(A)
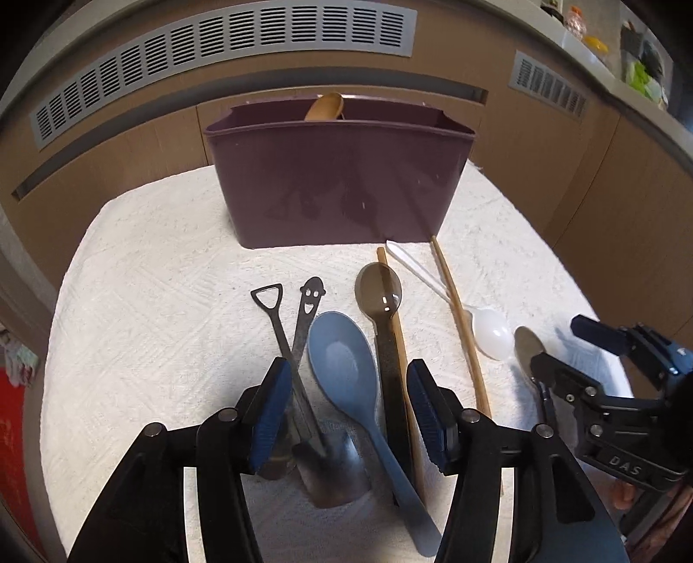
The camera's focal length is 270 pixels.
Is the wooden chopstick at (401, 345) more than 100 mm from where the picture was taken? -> yes
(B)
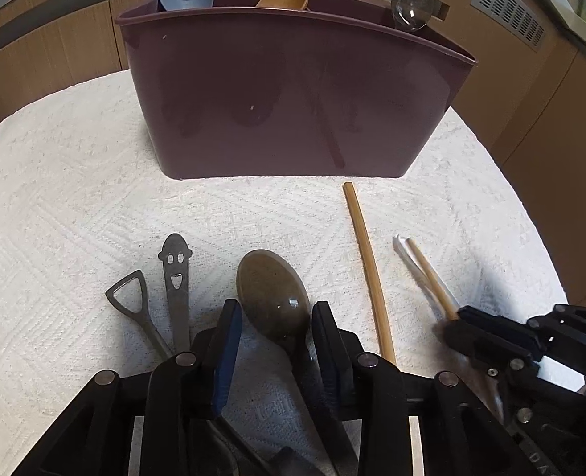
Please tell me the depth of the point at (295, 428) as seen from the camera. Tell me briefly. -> It's roughly 101 mm from the lens.
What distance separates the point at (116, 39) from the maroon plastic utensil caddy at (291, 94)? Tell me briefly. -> Roughly 252 mm in a straight line.
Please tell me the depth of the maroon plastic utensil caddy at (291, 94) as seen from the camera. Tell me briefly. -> Approximately 117 mm.
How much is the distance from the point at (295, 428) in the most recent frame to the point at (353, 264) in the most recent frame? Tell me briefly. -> Straight line: 90 mm.
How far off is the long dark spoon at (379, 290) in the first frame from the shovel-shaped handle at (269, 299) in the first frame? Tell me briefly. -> It's about 78 mm.
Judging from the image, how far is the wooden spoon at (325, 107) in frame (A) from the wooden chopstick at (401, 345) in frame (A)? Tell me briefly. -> Estimated: 188 mm.
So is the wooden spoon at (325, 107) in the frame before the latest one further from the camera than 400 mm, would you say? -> no
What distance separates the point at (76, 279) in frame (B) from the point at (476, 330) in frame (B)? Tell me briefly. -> Roughly 214 mm in a straight line.
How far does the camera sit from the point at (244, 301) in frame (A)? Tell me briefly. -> Estimated at 177 mm.
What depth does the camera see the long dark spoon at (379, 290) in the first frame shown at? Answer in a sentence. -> The camera is 188 mm from the long dark spoon at (379, 290) in the first frame shown.
